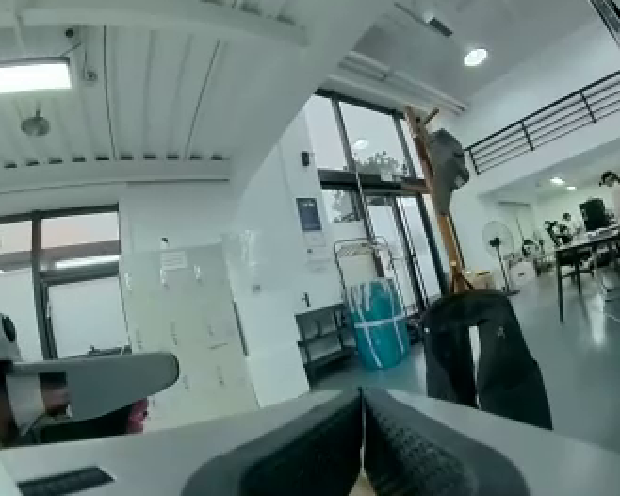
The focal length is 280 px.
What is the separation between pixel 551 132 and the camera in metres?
4.241

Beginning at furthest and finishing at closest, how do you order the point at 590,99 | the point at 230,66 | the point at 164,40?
1. the point at 590,99
2. the point at 230,66
3. the point at 164,40

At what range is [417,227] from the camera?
16.754ft

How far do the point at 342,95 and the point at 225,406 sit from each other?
5.242 m

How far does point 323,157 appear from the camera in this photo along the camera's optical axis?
4399 mm

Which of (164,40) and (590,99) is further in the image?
(590,99)

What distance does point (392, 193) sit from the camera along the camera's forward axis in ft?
16.328

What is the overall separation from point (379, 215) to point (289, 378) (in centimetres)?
309.9

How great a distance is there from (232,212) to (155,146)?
3.485 feet

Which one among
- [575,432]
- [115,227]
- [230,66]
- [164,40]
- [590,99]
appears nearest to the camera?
[575,432]

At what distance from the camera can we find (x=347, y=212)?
4.335 m

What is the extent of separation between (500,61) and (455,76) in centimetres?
103.8

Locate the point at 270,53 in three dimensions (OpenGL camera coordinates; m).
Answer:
(-0.317, 1.353, -1.797)

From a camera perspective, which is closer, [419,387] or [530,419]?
[530,419]

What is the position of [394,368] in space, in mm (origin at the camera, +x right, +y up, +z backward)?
(798, -1184, -2552)

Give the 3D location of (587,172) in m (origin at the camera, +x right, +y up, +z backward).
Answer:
(5.295, 1.527, -3.853)

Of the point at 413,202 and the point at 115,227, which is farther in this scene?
the point at 413,202

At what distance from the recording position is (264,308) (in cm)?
269.6

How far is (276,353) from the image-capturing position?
2.616 metres

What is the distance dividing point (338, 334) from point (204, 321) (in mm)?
1655

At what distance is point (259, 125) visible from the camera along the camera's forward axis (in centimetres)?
251.2

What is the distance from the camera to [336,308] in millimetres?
3475

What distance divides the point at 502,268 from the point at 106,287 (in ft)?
18.595
